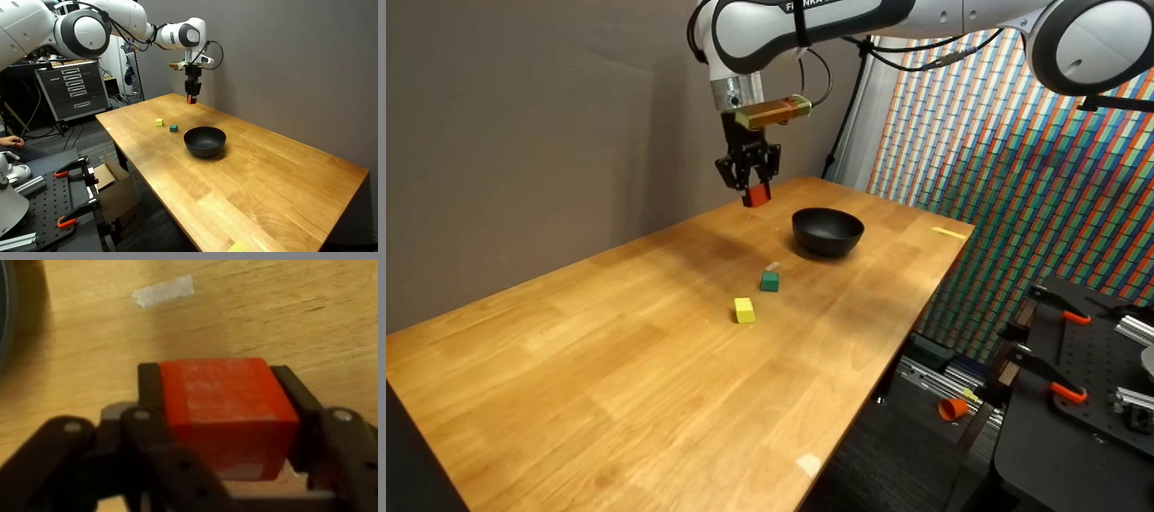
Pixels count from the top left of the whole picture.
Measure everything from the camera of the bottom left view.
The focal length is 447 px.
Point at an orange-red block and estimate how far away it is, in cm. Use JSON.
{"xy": [224, 393], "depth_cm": 14.0}
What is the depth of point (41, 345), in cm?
31.5
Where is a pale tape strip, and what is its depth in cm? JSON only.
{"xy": [164, 290], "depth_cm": 29.7}
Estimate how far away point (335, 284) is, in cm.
28.1
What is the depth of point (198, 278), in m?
0.292
